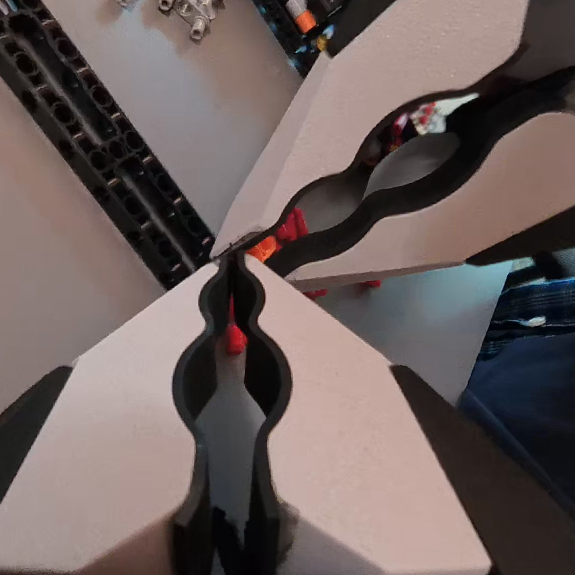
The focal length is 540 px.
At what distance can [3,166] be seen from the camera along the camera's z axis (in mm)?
142

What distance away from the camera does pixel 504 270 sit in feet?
1.35

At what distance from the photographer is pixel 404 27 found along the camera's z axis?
0.12 meters

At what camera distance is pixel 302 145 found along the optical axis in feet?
0.45

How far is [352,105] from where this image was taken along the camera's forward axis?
0.13 metres

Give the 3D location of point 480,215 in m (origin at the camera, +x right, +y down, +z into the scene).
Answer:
(0.046, -0.017, 0.139)

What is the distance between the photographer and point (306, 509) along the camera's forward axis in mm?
69

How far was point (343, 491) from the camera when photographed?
0.07 metres

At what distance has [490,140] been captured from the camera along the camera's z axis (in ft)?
0.43

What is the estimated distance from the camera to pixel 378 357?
9.9cm
